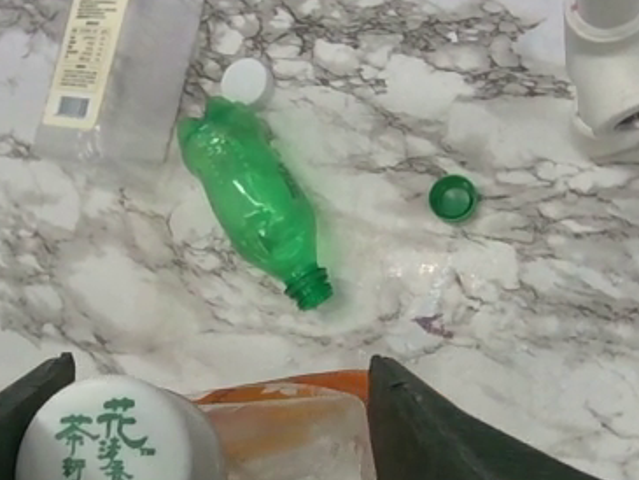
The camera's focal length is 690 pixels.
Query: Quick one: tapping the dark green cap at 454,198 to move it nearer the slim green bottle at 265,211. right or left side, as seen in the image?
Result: right
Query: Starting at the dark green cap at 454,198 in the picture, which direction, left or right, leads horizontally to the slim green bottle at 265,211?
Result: left
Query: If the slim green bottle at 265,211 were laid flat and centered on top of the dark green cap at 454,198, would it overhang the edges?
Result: yes
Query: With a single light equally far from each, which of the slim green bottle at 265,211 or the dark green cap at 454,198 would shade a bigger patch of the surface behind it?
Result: the slim green bottle
